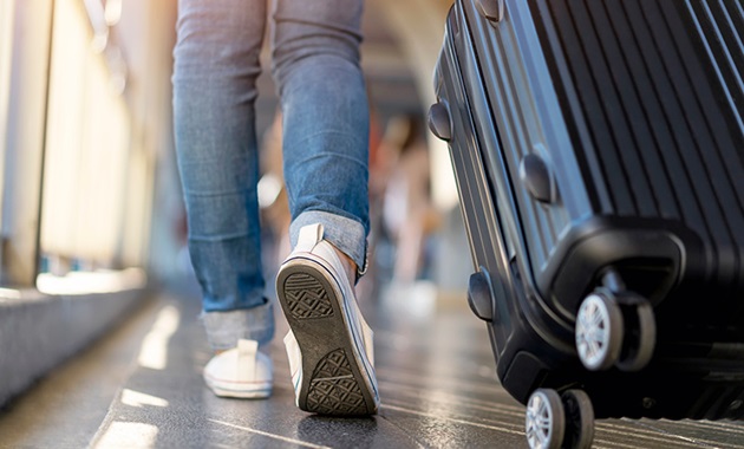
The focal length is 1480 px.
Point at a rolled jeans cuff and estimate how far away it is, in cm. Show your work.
Pixel: (335, 234)
Edges: (298, 216), (366, 249)
Size in pixels = sqrt((366 - 298)**2 + (249 - 216)**2) = 76 px
Actual size ~ 8.2 cm
Distance = focal length * actual size / size in pixels = 1480 * 8.2 / 76 = 159.7 cm
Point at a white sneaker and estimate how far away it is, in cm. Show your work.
Pixel: (326, 331)
Edges: (302, 229), (345, 414)
Size in pixels = sqrt((345 - 302)**2 + (414 - 229)**2) = 190 px
Actual size ~ 19.9 cm
Distance = focal length * actual size / size in pixels = 1480 * 19.9 / 190 = 155.0 cm
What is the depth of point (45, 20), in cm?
205.7
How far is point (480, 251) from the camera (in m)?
1.51
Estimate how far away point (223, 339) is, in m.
1.77
